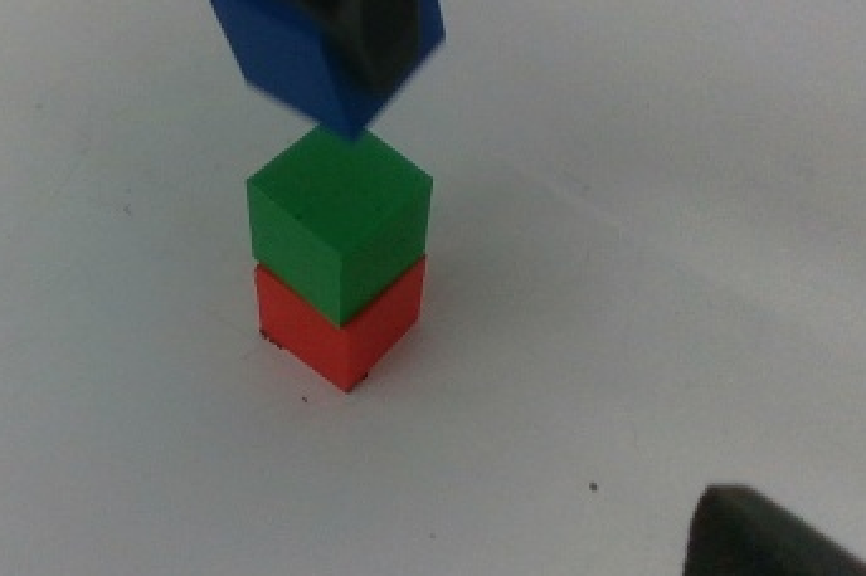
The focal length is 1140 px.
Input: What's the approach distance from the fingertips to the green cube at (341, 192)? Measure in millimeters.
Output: About 284 mm.
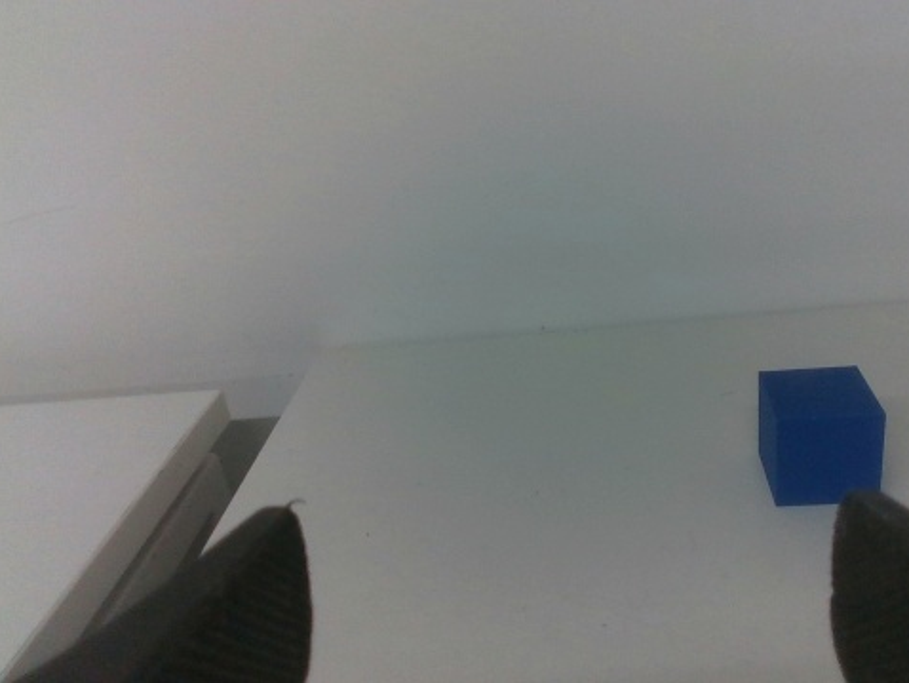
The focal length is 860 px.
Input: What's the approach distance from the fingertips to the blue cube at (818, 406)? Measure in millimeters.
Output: About 266 mm.
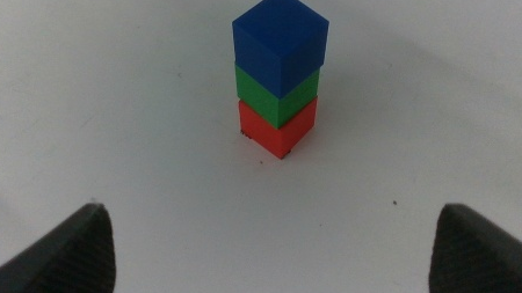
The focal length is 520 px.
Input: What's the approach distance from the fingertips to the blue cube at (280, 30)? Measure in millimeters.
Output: About 259 mm.
